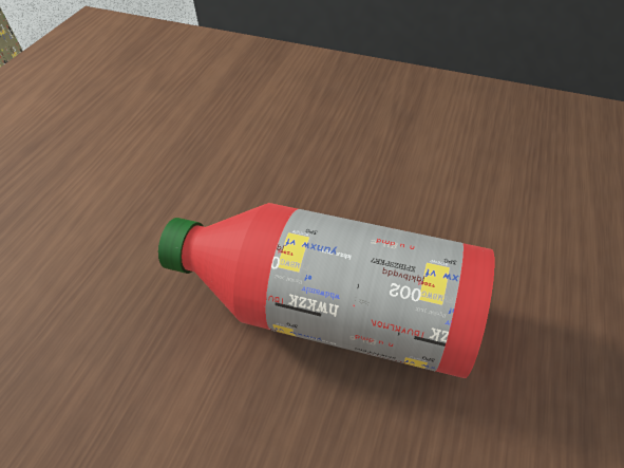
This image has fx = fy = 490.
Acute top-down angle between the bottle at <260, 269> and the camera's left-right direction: 17°
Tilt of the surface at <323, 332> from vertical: 4°
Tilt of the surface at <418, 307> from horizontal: 41°
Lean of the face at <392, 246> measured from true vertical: 83°
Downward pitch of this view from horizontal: 49°
